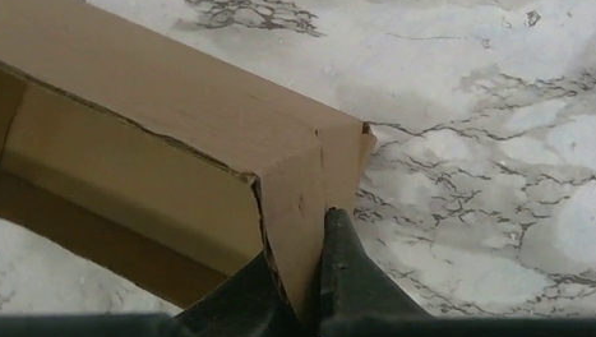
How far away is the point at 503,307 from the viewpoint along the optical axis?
0.259m

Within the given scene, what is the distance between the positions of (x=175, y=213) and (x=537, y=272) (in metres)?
0.175

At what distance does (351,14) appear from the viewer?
26.9cm

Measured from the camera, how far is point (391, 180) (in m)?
0.267

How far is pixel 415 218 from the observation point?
0.265 metres

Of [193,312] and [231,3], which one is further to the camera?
[231,3]

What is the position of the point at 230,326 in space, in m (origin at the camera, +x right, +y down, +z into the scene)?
(-0.009, 0.021, 0.074)

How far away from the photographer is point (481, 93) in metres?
0.260

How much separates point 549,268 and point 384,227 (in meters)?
0.080

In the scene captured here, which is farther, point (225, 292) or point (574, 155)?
point (574, 155)

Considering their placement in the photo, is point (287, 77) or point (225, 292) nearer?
point (225, 292)

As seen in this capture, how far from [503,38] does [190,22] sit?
155mm

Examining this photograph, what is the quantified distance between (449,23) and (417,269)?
120 mm

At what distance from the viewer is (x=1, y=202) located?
0.273 metres

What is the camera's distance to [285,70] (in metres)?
0.274

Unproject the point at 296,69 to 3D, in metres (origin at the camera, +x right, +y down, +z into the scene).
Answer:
(0.000, -0.049, 0.273)

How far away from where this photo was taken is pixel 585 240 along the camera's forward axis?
253 mm

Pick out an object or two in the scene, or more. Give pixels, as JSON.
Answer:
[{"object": "paper box", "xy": [118, 115]}]
